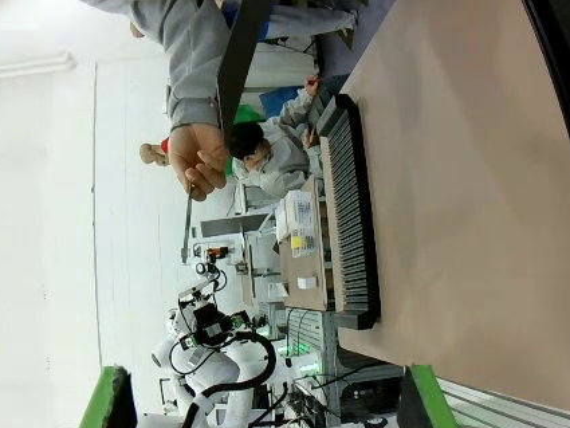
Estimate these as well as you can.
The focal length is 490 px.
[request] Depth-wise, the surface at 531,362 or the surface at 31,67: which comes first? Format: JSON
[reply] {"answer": "surface at 531,362"}
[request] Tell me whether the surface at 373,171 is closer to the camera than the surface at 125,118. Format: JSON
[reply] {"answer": true}
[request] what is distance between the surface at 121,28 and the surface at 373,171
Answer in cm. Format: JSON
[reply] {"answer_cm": 516}
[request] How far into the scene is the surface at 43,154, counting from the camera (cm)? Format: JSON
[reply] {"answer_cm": 521}
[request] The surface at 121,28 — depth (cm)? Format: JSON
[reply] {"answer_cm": 516}
